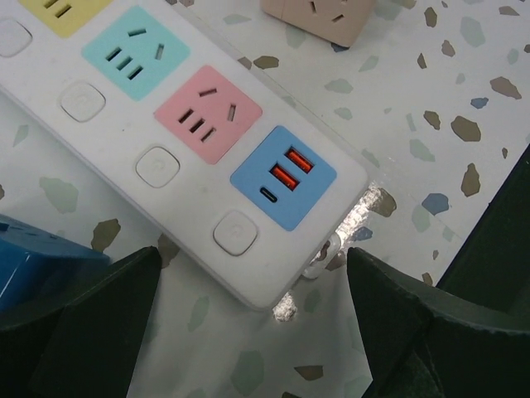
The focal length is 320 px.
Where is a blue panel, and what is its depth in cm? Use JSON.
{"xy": [283, 177], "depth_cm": 13.5}
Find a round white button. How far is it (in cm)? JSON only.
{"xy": [158, 167], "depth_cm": 13.0}
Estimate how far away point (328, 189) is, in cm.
13.6
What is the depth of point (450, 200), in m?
0.175
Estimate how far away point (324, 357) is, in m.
0.153
